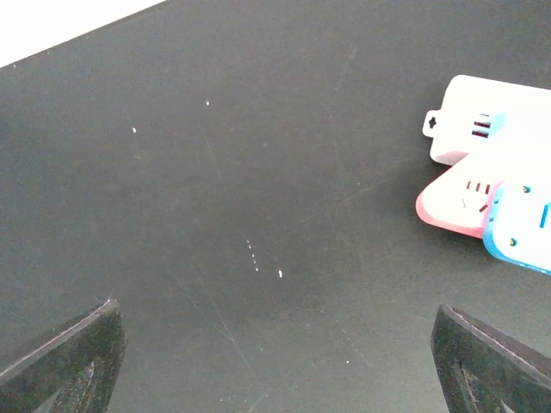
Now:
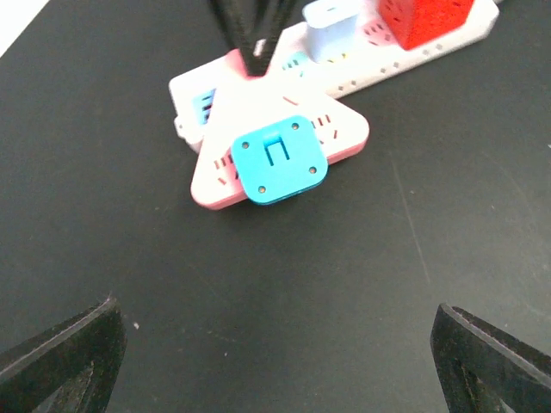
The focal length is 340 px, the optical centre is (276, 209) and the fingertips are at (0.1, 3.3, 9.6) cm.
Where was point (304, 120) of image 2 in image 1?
out of view
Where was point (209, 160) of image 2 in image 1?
[463, 177]
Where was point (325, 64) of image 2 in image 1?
out of view
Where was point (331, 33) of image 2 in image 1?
out of view
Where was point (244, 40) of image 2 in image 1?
out of view
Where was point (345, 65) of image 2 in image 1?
out of view
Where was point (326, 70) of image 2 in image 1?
out of view
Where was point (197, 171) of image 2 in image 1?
[439, 180]
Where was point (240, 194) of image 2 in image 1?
[475, 229]
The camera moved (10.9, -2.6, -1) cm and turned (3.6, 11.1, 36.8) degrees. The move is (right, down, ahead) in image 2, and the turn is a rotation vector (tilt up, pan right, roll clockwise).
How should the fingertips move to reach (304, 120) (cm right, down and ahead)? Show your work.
In image 1: out of view, so can't triangulate
Estimated depth: about 24.2 cm
Right of the camera = (x - centre x) * depth / focal length = (304 - 276) * 24.2 / 340 = 2.0 cm
Down from the camera = (y - centre y) * depth / focal length = (120 - 209) * 24.2 / 340 = -6.3 cm
From the fingertips = (right, down, depth) - fingertips = (2.0, -6.3, 24.2) - (0.1, 3.3, 9.6) = (1.9, -9.6, 14.6) cm
Would closing now pinch that exact spot? no
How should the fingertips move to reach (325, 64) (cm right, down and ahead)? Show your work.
In image 1: out of view, so can't triangulate
Estimated depth: about 30.4 cm
Right of the camera = (x - centre x) * depth / focal length = (325 - 276) * 30.4 / 340 = 4.4 cm
Down from the camera = (y - centre y) * depth / focal length = (64 - 209) * 30.4 / 340 = -13.0 cm
From the fingertips = (right, down, depth) - fingertips = (4.4, -13.0, 30.4) - (0.1, 3.3, 9.6) = (4.3, -16.3, 20.8) cm
Would closing now pinch that exact spot? no
